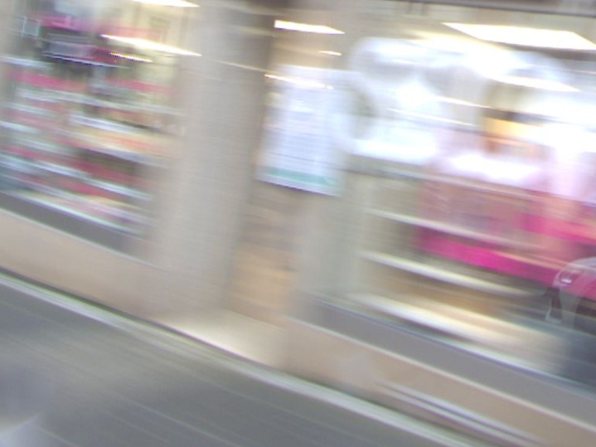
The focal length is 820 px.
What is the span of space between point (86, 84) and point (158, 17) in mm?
2438

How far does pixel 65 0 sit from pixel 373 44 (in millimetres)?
3725

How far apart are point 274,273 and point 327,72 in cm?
365

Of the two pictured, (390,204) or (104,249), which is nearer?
(390,204)

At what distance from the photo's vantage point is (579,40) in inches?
197

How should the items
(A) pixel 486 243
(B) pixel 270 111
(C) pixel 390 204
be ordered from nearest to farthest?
1. (A) pixel 486 243
2. (C) pixel 390 204
3. (B) pixel 270 111

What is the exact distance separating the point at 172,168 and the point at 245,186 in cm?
56

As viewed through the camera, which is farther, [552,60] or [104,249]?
[552,60]

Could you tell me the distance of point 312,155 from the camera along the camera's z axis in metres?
4.93

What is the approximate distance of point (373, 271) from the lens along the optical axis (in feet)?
17.6

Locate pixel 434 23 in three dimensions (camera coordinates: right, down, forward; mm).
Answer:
(960, -1363, 5697)

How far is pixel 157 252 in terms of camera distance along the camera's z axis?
5.86 metres

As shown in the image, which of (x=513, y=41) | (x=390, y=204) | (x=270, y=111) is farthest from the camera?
(x=270, y=111)

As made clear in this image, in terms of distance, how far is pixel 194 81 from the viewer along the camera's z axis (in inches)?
223

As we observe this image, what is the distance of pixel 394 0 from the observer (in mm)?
4602

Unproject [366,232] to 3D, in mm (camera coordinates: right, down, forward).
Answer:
(445, 59, 5254)

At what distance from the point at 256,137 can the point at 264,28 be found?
0.75 m

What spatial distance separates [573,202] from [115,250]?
3.55 meters

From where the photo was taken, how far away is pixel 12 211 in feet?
23.4

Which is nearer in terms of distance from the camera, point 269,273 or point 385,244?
point 385,244

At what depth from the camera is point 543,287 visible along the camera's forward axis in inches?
198

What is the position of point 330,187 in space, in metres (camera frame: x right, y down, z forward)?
(0.20, -0.20, 4.87)

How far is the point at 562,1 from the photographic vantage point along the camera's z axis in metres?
3.84
